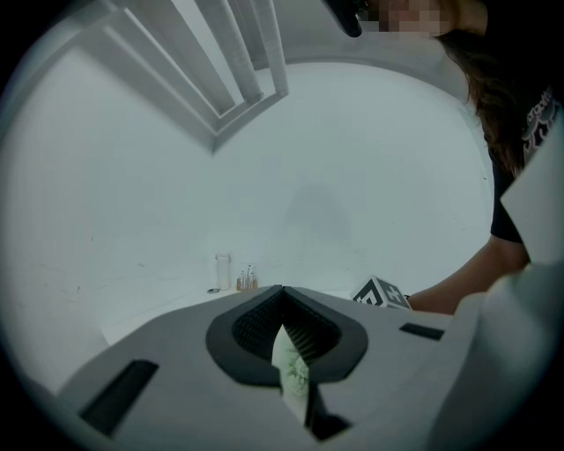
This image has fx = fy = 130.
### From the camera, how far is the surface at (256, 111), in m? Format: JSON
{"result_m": 0.723}

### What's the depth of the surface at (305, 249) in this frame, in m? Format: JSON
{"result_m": 0.617}

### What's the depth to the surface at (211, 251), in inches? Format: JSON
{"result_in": 27.5}

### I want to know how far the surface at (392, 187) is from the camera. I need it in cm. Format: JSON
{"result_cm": 56.0}

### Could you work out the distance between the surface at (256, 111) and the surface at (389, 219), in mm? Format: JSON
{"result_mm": 1028}

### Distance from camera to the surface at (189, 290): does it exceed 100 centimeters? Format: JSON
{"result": false}

